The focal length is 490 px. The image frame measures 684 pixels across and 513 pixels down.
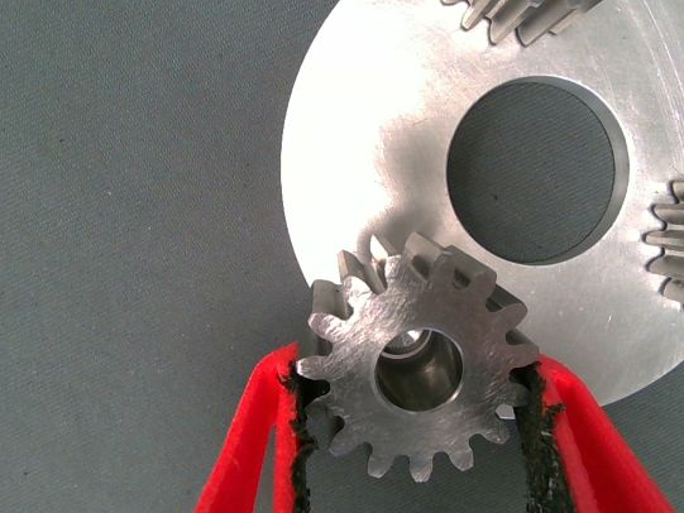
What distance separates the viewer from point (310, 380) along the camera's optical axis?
0.086 metres

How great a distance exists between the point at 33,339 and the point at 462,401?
0.377 feet

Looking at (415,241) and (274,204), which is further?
(274,204)

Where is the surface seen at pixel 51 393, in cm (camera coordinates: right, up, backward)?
(-7.9, -3.7, -13.6)

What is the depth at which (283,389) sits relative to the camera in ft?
0.273

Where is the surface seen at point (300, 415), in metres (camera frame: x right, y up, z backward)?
(-0.007, -0.026, -0.080)

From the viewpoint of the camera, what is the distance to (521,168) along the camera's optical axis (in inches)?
5.22

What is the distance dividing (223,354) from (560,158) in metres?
0.108

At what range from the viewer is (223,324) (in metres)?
0.136

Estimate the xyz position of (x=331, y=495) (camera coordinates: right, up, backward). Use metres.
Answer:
(-0.003, -0.069, -0.142)

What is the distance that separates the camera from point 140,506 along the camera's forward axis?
0.140 meters

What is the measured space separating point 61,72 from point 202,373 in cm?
8.7

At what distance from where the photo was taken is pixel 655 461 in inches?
5.68

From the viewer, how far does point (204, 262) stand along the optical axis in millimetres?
134

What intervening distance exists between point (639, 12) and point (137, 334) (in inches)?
6.19

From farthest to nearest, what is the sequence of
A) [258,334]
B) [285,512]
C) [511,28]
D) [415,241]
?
[258,334]
[511,28]
[415,241]
[285,512]

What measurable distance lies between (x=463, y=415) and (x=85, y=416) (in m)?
0.106

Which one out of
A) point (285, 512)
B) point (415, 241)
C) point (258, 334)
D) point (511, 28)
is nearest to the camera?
point (285, 512)

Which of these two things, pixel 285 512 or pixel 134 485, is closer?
pixel 285 512

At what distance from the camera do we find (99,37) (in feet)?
0.416

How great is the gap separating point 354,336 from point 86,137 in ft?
0.310

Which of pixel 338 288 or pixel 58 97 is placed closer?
pixel 338 288

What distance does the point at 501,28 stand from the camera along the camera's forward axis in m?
0.115
